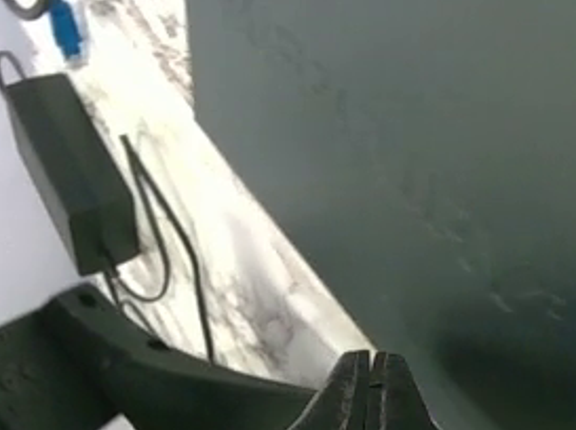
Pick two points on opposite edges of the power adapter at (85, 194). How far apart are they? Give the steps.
True span: about 12.1 cm
Opposite edges: (26, 76), (119, 262)
Span in the image = sqrt((119 - 26)^2 + (262 - 76)^2) = 208 px
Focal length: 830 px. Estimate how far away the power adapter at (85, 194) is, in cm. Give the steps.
Distance from the camera = focal length * true span / span in the image = 830 * 12.1 / 208 = 48.3 cm
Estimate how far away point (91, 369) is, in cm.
28.9
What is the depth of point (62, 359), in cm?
28.8
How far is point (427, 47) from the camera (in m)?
0.119
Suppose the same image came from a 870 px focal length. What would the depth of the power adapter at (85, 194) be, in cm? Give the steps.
Distance from the camera = focal length * true span / span in the image = 870 * 12.1 / 208 = 50.6 cm
